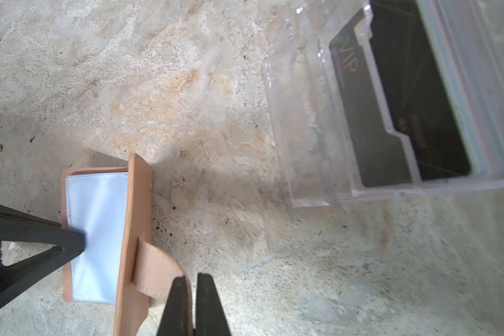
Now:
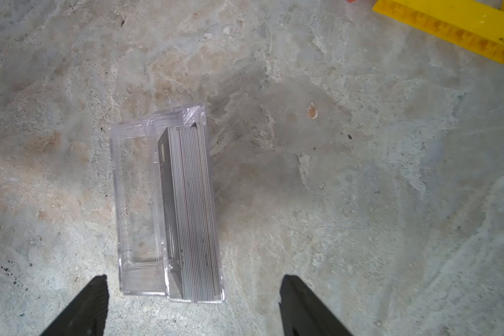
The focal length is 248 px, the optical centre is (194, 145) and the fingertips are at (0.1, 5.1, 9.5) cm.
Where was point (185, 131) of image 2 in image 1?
out of view
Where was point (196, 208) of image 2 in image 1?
[469, 53]
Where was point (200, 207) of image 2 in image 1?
[476, 50]
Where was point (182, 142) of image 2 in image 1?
out of view
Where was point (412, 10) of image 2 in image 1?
out of view
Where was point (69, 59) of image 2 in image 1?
out of view
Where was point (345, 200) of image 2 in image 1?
out of view
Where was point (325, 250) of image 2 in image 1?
out of view
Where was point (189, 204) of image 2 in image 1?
[458, 49]
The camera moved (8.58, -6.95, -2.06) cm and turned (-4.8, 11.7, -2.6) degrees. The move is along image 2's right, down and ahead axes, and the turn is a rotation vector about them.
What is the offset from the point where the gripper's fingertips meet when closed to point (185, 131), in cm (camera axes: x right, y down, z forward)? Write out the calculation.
Same point in image 1: out of view, so can't triangulate
Depth by eye ≈ 13.8 cm
Right of the camera = (x − centre x) × depth ÷ focal length = (185 − 194) × 13.8 ÷ 248 = -0.5 cm
Down from the camera = (y − centre y) × depth ÷ focal length = (131 − 145) × 13.8 ÷ 248 = -0.8 cm
From the fingertips = (right, down, depth) − fingertips = (-0.5, -0.8, 13.8) − (0.1, 5.1, 9.5) = (-0.6, -5.9, 4.3) cm
Would the fingertips close on that exact spot? no
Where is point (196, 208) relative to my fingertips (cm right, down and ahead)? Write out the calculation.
Same point in image 1: (469, 53)
Lens distortion: small
With the camera's turn undone = (469, 53) rotated by (4.8, -11.7, 2.6) degrees = (385, 57)
Shift in x = 385 − 196 = 189 px
Pixels from centre = 385 − 194 = 191 px
Depth = (focal length × move right − pixels from centre × move ahead) ÷ shift = (248 × 8.58 − 191 × (-2.06)) ÷ 189 = (2127.84 − (-393.46)) ÷ 189 = 2521.3 ÷ 189 = 13.3 cm
Right of the camera ≈ 0.1 cm
Down from the camera ≈ 3.1 cm
From the fingertips = (right, down, depth) − fingertips = (0.1, 3.1, 13.3) − (0.1, 5.1, 9.5) = (0.0, -2.0, 3.8) cm
Would the fingertips close on that exact spot? no
